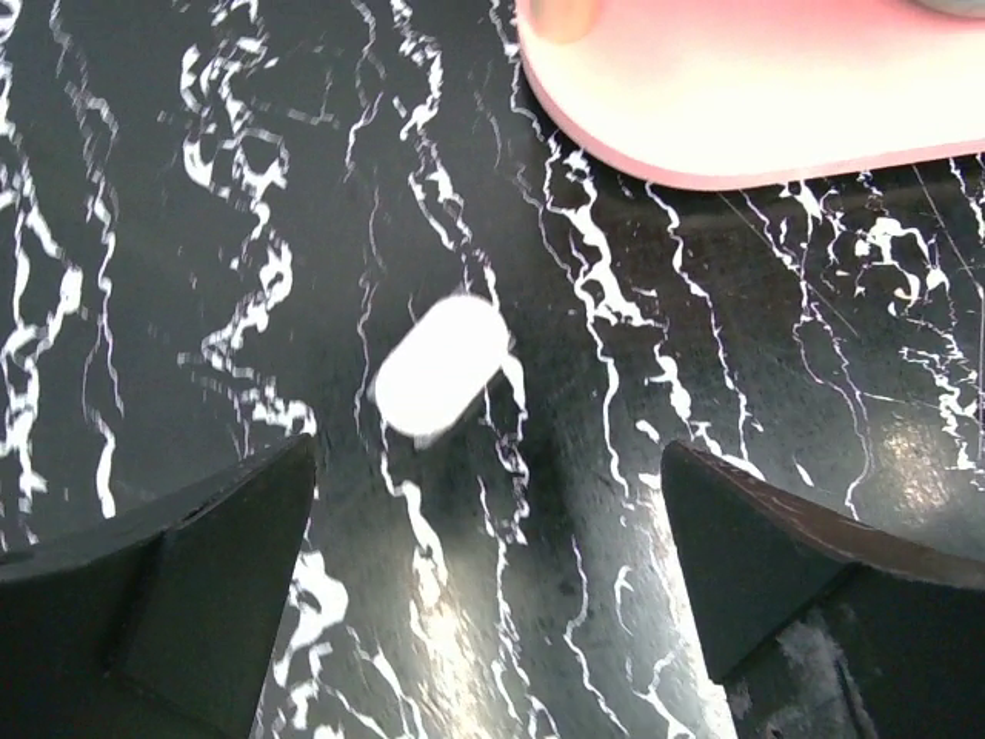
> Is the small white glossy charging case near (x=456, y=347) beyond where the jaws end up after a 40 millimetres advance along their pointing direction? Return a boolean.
True
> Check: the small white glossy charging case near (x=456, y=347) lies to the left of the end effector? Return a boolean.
True
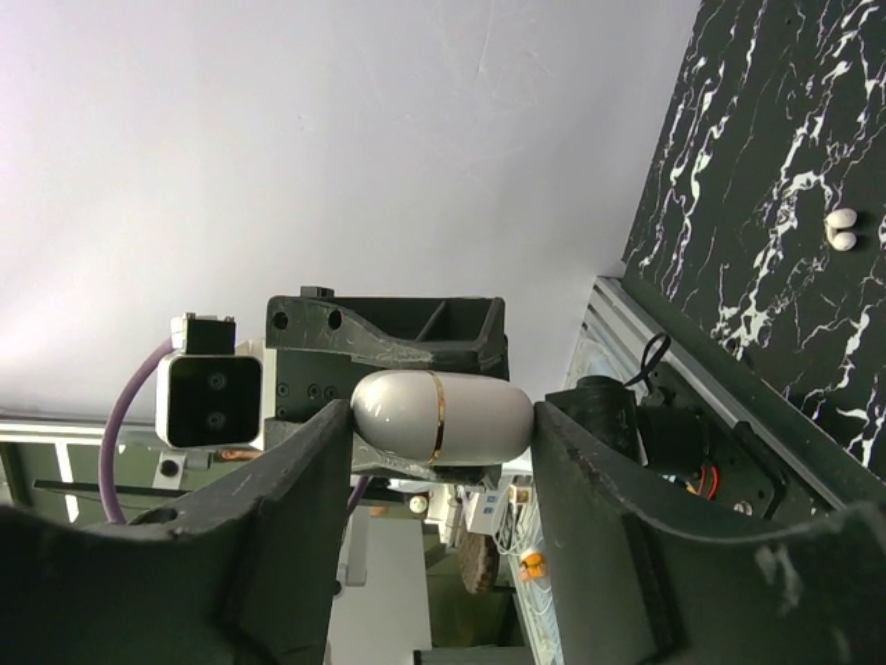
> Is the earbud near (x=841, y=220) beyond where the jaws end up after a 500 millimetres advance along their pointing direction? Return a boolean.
False
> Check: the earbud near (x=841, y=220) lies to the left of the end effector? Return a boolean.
False
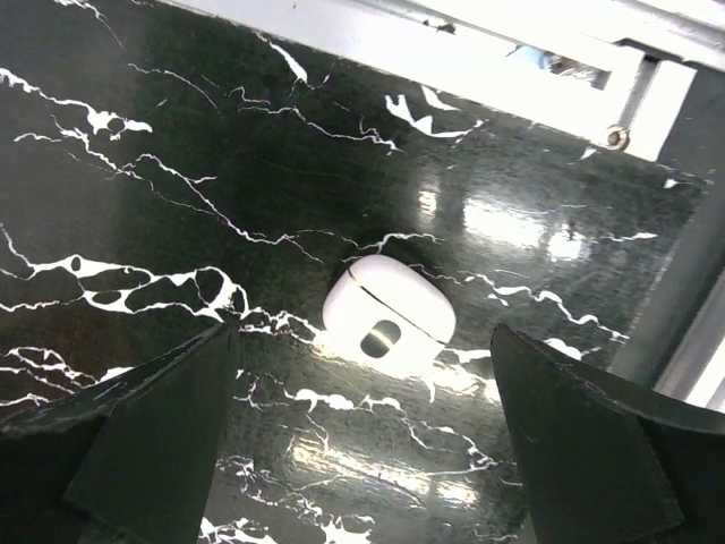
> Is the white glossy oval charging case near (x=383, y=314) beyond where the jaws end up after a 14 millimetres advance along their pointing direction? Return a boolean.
True
